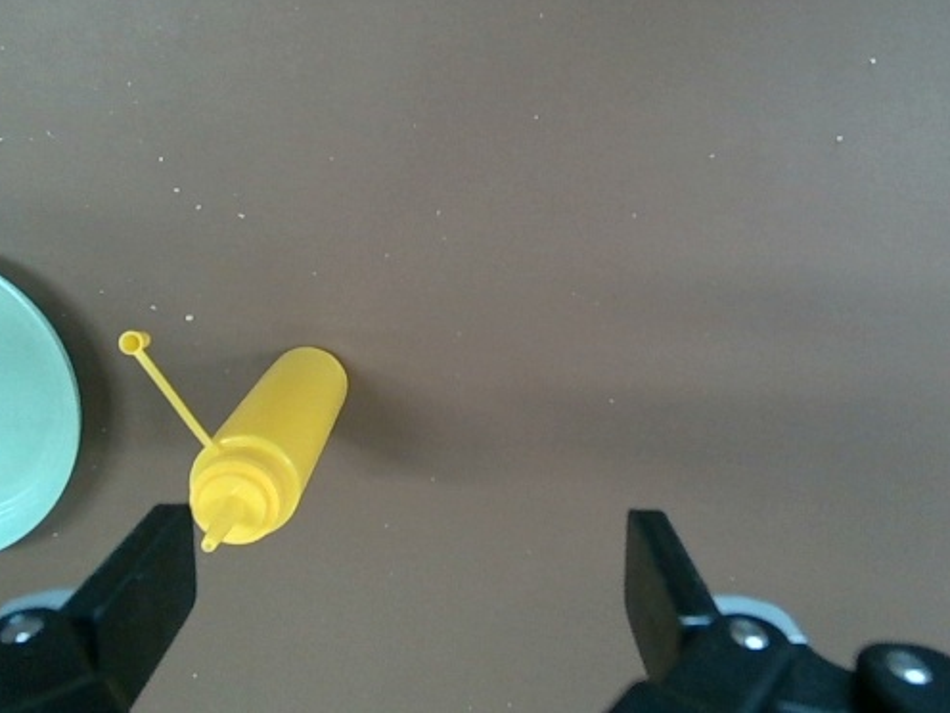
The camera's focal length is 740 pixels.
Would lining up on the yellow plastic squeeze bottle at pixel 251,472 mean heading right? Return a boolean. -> false
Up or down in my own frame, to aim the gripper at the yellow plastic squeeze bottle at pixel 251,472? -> down
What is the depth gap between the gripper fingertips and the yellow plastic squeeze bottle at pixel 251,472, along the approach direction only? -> 0.130 metres
